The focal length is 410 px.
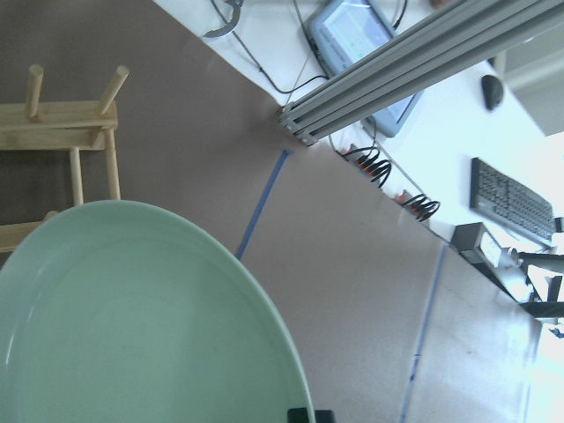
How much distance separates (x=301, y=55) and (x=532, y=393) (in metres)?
0.956

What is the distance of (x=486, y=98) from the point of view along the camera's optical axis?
1.249 meters

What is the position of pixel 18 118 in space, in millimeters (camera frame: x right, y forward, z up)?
(-234, 362, 84)

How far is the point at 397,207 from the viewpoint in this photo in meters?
0.771

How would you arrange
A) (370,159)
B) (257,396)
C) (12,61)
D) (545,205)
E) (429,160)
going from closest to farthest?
1. (257,396)
2. (12,61)
3. (370,159)
4. (429,160)
5. (545,205)

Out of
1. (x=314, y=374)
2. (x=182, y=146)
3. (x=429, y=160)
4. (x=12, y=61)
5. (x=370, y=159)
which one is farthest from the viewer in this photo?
(x=429, y=160)

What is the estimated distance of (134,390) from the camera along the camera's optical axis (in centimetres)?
19.6

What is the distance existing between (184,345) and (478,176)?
1.113 metres

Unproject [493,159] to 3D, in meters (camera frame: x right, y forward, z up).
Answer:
(0.635, 1.224, 0.160)

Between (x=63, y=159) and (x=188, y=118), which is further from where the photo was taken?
(x=188, y=118)

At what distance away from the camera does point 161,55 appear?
1.750ft

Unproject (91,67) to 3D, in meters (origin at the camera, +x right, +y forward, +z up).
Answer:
(-0.224, 0.480, 0.172)

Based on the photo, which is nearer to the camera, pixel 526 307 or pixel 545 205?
pixel 526 307

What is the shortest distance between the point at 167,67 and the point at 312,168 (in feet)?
0.861

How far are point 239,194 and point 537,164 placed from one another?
4.135 ft

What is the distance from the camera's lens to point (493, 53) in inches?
15.14

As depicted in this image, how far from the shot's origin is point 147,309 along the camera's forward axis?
20.3cm

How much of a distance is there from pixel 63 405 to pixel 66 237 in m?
0.085

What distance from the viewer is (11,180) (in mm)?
417

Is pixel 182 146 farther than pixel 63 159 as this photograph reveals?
Yes

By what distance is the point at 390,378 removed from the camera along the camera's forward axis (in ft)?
2.291

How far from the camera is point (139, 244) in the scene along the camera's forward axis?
0.670ft

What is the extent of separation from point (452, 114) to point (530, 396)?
0.738m
